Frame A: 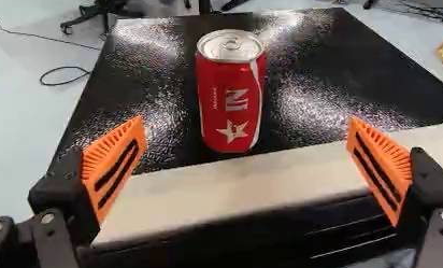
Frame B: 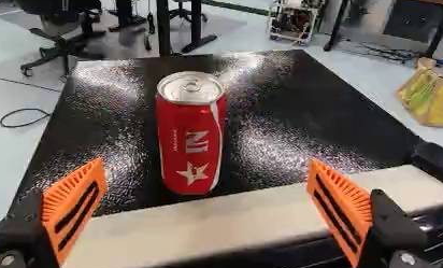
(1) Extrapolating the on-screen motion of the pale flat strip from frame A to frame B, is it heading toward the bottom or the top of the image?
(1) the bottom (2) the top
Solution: (1) the bottom
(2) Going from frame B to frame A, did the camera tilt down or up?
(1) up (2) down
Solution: (2) down
